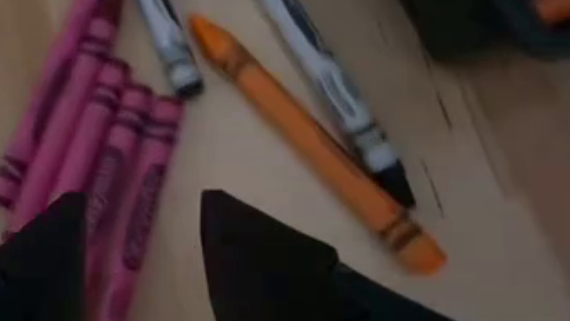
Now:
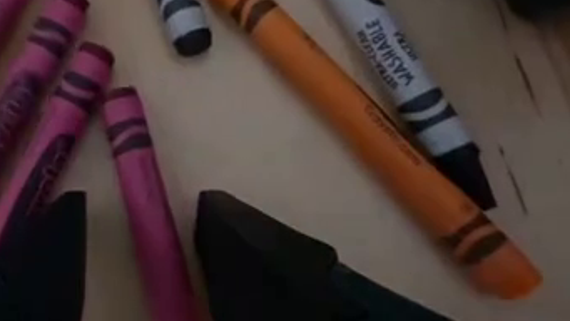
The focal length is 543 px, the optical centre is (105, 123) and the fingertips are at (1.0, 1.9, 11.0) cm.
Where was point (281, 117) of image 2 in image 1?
[259, 143]
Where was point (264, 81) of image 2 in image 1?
[246, 115]
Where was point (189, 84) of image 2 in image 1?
[190, 119]
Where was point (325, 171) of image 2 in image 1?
[292, 182]
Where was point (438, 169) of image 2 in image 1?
[373, 180]
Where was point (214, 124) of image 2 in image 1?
[209, 149]
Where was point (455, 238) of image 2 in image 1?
[386, 231]
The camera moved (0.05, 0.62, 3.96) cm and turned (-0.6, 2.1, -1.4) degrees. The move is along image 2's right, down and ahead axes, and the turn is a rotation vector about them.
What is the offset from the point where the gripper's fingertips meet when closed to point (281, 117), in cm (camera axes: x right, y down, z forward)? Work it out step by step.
In image 1: (259, 143)
Lens distortion: small
Corrected for the turn = (259, 143) rotated by (0.6, -2.1, 1.4) degrees = (237, 141)
Shift in x = 237 - 281 = -44 px
Pixels from centre = 237 - 105 = 132 px
Depth = (focal length · move right - pixels from centre · move ahead) / shift = (543 · 0.05 - 132 · 3.96) / (-44) = (27.15 - 522.72) / (-44) = -495.57 / (-44) = 11.3 cm
Right of the camera = (x - centre x) · depth / focal length = (281 - 105) · 11.3 / 543 = 3.7 cm
Down from the camera = (y - centre y) · depth / focal length = (117 - 123) · 11.3 / 543 = -0.1 cm
Offset = (right, down, depth) - fingertips = (3.7, -0.1, 11.3) - (1.0, 1.9, 11.0) = (2.7, -2.0, 0.3) cm
Between the fingers? maybe
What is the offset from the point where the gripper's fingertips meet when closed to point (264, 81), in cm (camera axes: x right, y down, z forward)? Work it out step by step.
In image 1: (246, 115)
Lens distortion: small
Corrected for the turn = (246, 115) rotated by (0.6, -2.1, 1.4) degrees = (225, 113)
Shift in x = 225 - 264 = -39 px
Pixels from centre = 225 - 105 = 120 px
Depth = (focal length · move right - pixels from centre · move ahead) / shift = (543 · 0.05 - 120 · 3.96) / (-39) = (27.15 - 475.2) / (-39) = -448.05 / (-39) = 11.5 cm
Right of the camera = (x - centre x) · depth / focal length = (264 - 105) · 11.5 / 543 = 3.4 cm
Down from the camera = (y - centre y) · depth / focal length = (81 - 123) · 11.5 / 543 = -0.9 cm
Offset = (right, down, depth) - fingertips = (3.4, -0.9, 11.5) - (1.0, 1.9, 11.0) = (2.4, -2.8, 0.5) cm
Between the fingers? no
